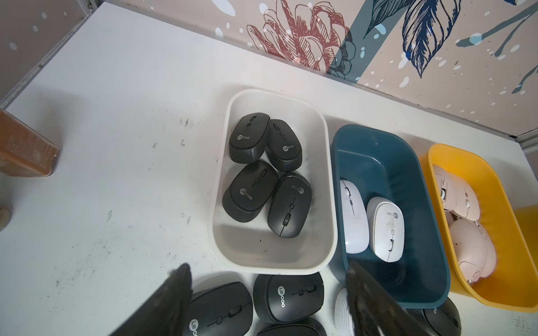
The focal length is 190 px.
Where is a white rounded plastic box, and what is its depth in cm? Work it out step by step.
Location: (249, 247)
Opposite edges: (268, 273), (287, 96)
Size in pixels = sqrt((287 - 268)**2 + (273 - 96)**2) = 178 px
Physical size ~ 24.9 cm
Depth = focal length * physical size / size in pixels = 190 * 24.9 / 178 = 26.6 cm
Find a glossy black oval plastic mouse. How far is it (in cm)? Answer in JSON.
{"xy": [249, 138], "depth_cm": 29.3}
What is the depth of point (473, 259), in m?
0.293
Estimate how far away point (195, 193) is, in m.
0.286
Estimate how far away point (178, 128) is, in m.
0.320
